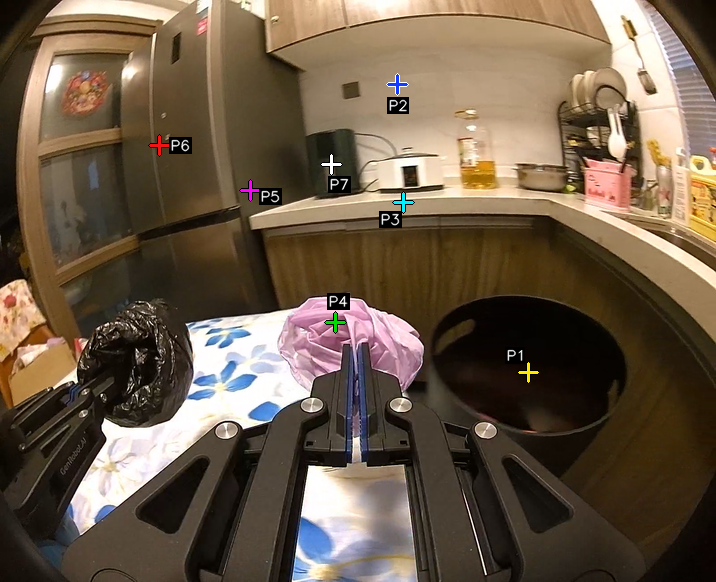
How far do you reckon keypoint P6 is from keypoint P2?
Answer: 111.9 centimeters
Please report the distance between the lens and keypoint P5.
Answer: 92.1 centimeters
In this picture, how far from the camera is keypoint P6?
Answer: 76.8 centimeters
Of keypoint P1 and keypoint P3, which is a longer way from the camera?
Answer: keypoint P3
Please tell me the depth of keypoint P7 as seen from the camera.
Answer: 106.2 centimeters
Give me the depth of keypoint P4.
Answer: 14.0 centimeters
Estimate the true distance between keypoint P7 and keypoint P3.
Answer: 46.7 centimeters
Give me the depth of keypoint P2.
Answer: 107.0 centimeters
